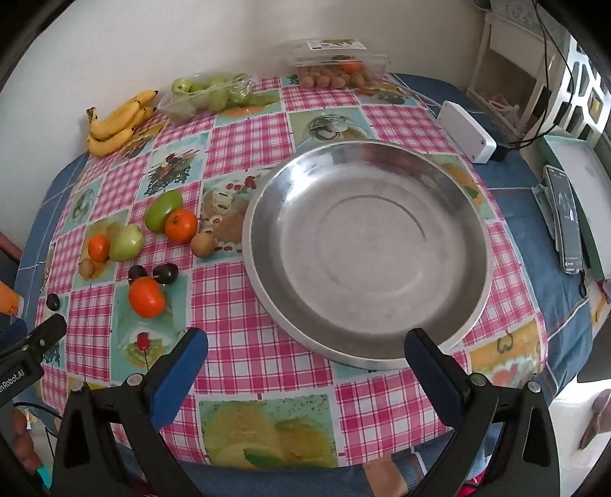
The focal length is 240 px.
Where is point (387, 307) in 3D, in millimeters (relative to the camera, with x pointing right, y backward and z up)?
(72, -191, -39)

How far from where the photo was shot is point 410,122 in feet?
0.976

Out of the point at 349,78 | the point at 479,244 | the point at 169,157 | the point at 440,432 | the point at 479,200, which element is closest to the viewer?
the point at 440,432

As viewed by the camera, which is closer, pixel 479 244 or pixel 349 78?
pixel 479 244

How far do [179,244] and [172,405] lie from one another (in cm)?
20.7

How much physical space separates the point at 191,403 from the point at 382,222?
9.97 inches

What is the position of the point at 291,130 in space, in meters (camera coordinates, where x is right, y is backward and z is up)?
(-0.019, -0.298, 0.189)

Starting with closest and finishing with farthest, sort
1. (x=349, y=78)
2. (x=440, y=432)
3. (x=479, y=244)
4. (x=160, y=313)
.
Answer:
(x=440, y=432) < (x=479, y=244) < (x=160, y=313) < (x=349, y=78)

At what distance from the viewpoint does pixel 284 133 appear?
0.296 metres

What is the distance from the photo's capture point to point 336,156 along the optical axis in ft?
0.789

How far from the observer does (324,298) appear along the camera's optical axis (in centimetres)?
19.9

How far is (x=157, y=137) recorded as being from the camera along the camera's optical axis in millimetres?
336

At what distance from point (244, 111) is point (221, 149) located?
0.345 ft

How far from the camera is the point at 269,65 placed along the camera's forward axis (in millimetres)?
375

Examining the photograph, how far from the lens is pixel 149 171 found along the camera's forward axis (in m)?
0.298

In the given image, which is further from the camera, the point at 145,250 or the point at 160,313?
the point at 145,250

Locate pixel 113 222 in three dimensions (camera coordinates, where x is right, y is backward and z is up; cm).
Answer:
(-28.6, -26.2, 6.0)

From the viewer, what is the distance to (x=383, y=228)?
22.4cm

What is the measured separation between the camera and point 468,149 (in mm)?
257

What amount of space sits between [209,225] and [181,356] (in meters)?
0.190

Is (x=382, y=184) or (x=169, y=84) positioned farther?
(x=169, y=84)

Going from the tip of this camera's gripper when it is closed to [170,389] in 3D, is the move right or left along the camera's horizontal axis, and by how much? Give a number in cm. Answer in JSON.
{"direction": "left", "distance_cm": 5.0}

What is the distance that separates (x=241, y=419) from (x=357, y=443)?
0.317ft

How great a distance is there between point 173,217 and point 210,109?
0.266m

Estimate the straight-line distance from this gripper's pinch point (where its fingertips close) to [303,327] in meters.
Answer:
0.038

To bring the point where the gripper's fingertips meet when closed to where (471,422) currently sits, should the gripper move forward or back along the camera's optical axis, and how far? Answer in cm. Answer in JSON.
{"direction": "back", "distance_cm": 8.7}

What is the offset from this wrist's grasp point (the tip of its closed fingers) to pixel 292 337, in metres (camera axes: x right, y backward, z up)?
(-0.009, -0.028, -0.015)
